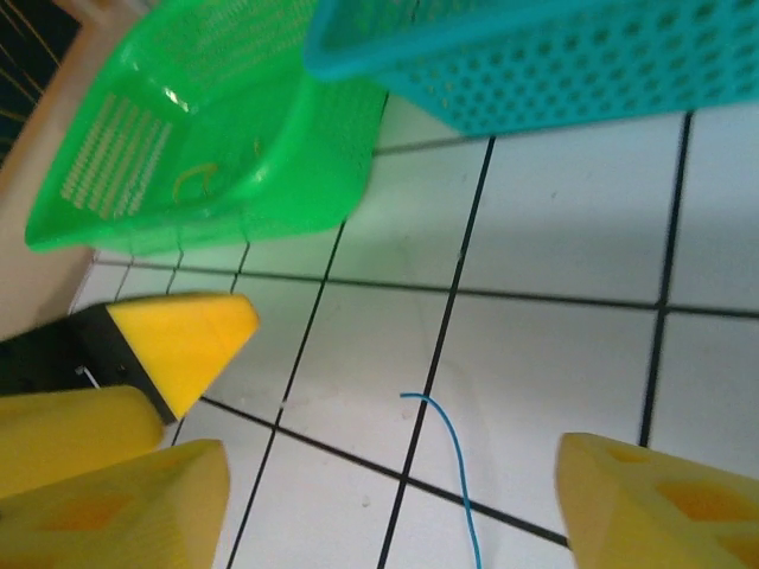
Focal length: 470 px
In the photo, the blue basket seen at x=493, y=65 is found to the right of the gripper.
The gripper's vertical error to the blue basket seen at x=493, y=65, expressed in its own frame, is 2.7 inches up.
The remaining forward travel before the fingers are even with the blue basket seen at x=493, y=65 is 6.2 inches.
